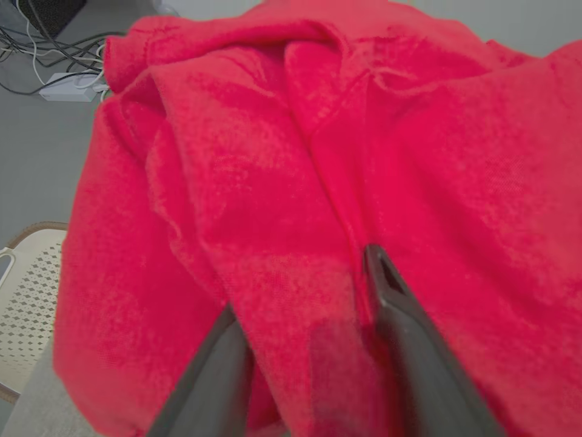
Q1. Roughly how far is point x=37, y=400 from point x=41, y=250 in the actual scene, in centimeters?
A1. about 51.0 centimeters

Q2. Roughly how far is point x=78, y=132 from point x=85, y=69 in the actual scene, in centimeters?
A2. about 26.7 centimeters

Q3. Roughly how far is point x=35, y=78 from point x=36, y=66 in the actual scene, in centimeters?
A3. about 7.5 centimeters

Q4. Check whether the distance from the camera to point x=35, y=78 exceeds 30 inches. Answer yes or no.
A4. yes

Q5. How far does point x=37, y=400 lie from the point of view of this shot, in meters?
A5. about 0.171 meters

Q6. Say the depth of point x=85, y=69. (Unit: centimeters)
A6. about 104.8 centimeters

